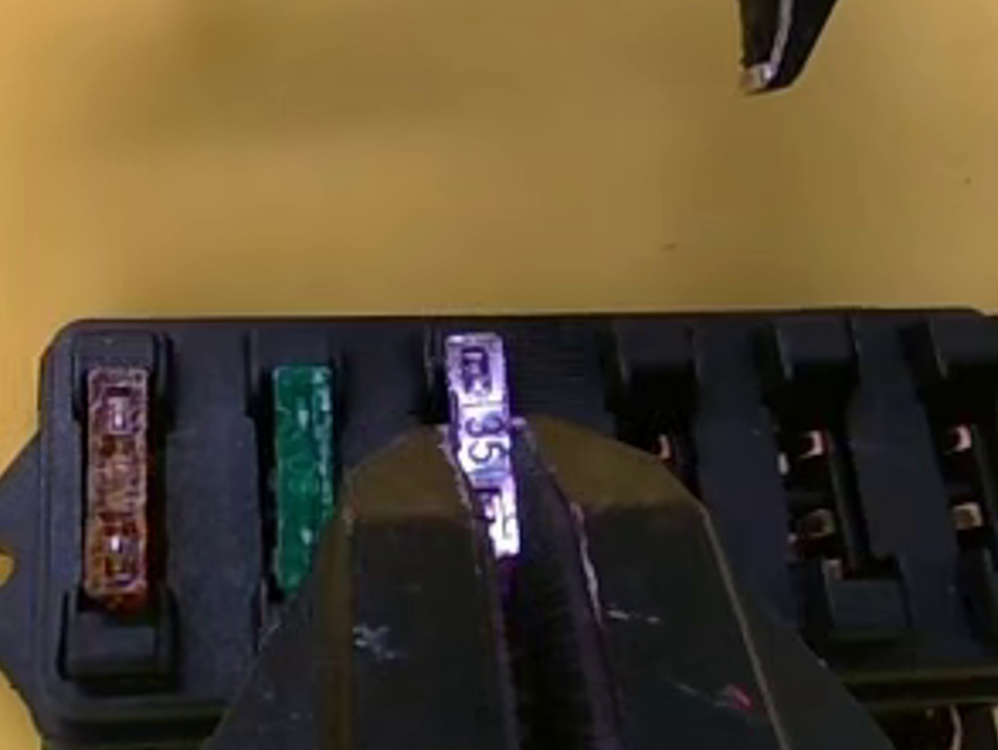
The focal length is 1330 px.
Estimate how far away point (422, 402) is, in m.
0.118
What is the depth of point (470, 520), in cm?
8.0
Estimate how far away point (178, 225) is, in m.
0.143
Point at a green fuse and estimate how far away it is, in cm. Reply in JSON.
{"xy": [303, 388], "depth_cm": 11.6}
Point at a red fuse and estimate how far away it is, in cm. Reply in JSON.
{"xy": [113, 527], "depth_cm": 11.0}
